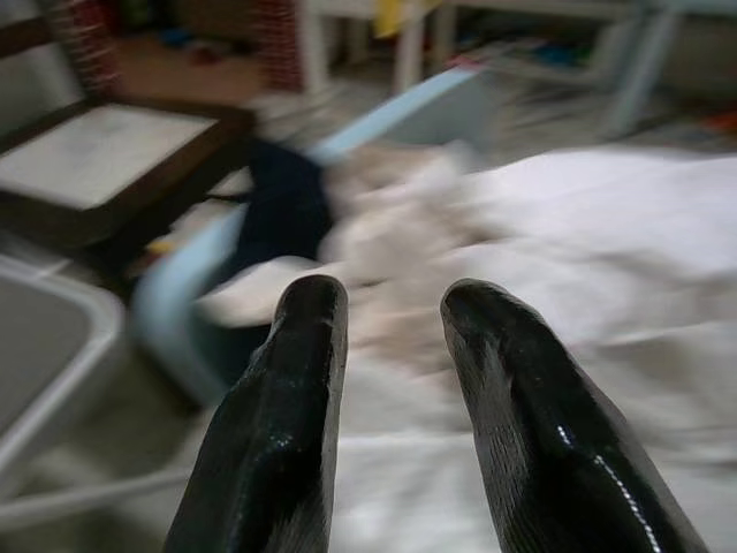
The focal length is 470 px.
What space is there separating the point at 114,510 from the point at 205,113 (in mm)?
739

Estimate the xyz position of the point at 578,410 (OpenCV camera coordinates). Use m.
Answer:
(0.025, 0.017, 0.060)

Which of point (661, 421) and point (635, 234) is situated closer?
point (661, 421)

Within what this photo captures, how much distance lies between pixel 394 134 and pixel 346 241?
142 millimetres

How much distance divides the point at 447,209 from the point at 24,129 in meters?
0.96

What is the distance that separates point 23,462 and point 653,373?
0.52 m

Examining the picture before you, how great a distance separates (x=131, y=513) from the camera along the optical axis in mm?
825

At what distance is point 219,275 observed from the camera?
0.24 m

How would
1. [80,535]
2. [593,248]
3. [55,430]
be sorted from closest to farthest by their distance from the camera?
[593,248] < [55,430] < [80,535]

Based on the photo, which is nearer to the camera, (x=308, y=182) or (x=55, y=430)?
(x=308, y=182)

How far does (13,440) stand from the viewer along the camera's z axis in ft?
1.42

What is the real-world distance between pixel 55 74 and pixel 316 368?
1242mm

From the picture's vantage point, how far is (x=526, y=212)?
0.715 feet

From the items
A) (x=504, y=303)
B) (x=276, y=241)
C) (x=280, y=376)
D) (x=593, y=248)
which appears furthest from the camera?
(x=276, y=241)

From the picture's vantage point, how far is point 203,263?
0.817 ft

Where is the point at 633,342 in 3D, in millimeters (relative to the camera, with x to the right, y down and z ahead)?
(95, 24, 177)

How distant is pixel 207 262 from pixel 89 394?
1.140 feet

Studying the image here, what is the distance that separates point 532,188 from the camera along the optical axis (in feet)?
0.76

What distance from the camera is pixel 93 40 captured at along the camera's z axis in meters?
0.91

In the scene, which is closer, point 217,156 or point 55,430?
point 55,430

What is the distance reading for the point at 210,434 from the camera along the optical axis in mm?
61

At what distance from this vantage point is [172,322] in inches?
9.50

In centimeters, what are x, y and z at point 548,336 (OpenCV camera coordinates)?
(2.6, 0.9, 7.3)
